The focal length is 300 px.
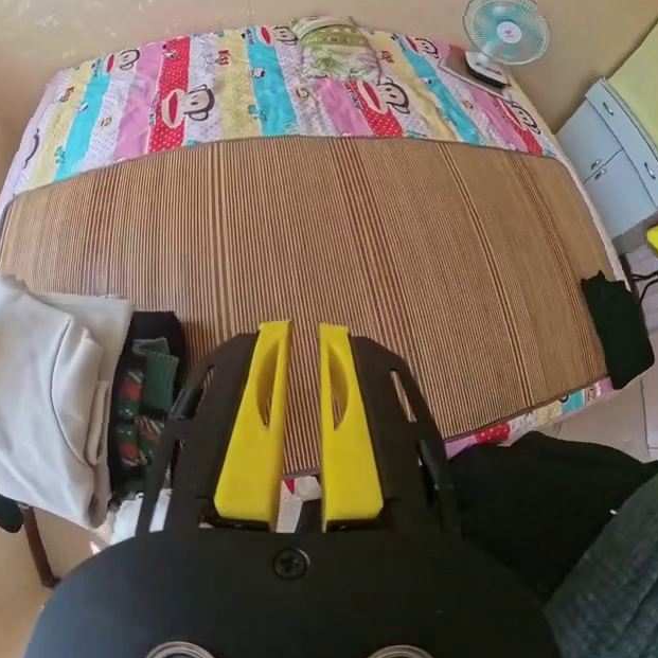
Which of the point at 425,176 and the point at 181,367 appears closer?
the point at 181,367

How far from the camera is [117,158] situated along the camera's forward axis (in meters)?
0.660

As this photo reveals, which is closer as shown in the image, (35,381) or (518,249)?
(35,381)

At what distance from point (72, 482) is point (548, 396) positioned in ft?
3.359

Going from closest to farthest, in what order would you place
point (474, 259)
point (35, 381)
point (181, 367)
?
point (35, 381) < point (181, 367) < point (474, 259)

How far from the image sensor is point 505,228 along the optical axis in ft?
2.612

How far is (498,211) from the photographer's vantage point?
2.649ft

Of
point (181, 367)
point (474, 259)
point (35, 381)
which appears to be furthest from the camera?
point (474, 259)

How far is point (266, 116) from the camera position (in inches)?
30.13

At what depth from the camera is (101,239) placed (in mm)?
602

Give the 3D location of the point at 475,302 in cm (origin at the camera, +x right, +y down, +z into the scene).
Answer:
(37.3, -6.7, 71.6)

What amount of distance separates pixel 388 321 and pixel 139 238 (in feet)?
2.056

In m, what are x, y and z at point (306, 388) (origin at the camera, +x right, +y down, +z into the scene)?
(-0.045, 0.121, 0.606)

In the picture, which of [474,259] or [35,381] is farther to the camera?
[474,259]

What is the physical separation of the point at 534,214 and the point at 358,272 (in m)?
0.690

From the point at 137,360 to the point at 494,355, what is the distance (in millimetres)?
779

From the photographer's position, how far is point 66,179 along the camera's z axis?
24.43 inches

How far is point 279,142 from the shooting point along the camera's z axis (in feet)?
2.440

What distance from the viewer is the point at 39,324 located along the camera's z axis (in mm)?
287

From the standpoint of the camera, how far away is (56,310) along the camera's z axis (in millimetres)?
307

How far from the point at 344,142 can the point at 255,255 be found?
0.456 meters

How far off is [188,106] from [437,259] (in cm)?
89.4

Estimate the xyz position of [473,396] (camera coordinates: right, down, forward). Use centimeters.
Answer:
(34.4, 15.8, 66.0)
